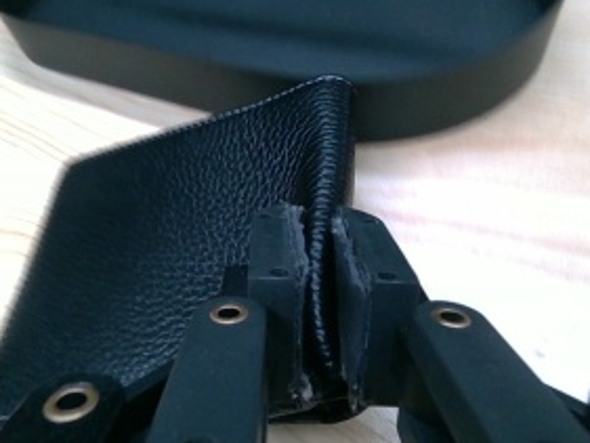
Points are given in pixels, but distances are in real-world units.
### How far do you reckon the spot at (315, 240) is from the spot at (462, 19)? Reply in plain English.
About 162mm, straight-line.

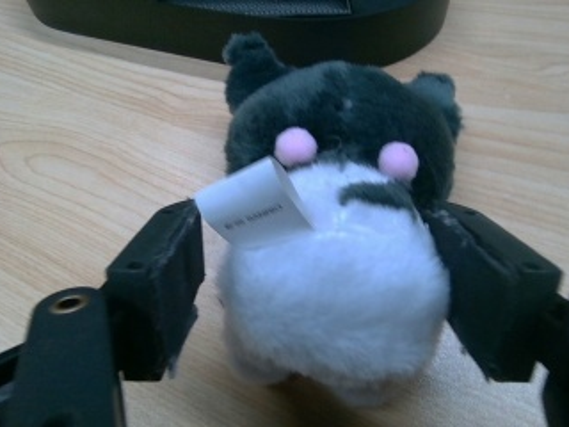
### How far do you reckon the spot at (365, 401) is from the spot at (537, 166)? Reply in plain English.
About 115mm, straight-line.

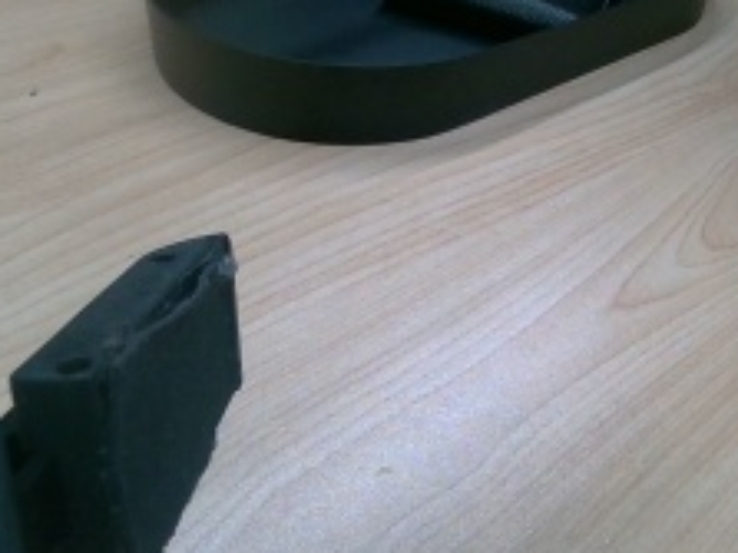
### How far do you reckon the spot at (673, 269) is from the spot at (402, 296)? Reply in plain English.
About 84mm, straight-line.

